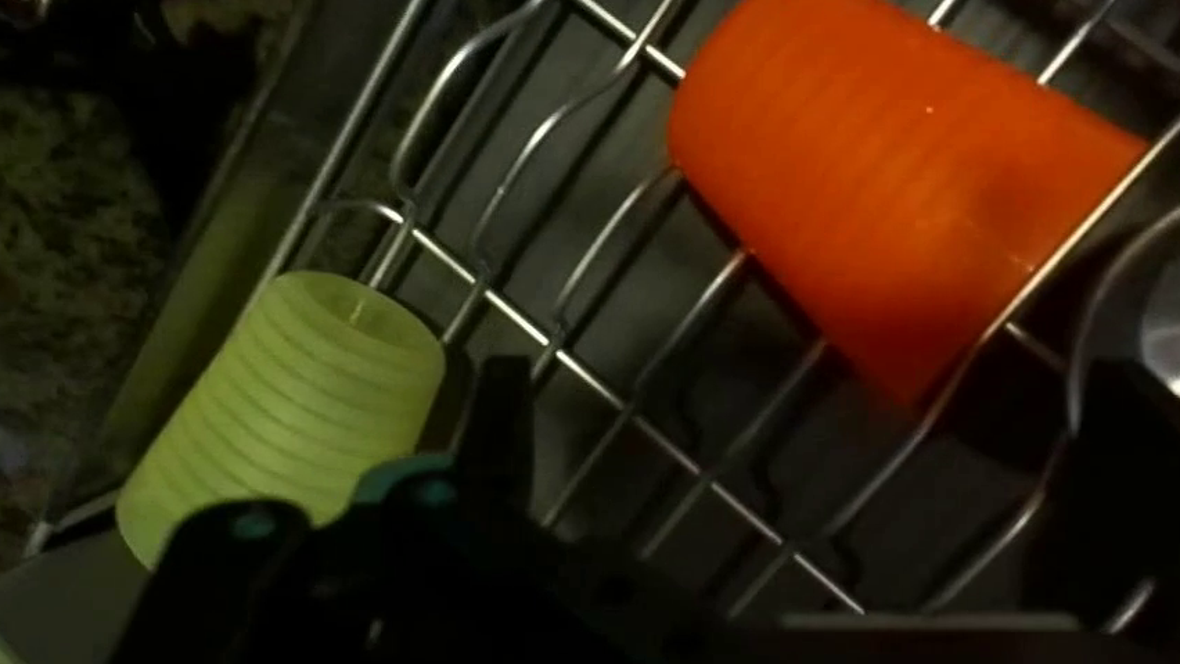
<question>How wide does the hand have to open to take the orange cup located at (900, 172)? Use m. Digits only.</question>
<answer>0.087</answer>
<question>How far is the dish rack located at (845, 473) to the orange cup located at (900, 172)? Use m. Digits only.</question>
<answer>0.126</answer>
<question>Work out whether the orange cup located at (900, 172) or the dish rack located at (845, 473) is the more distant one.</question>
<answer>dish rack</answer>
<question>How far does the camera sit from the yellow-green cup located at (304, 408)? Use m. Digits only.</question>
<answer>0.280</answer>
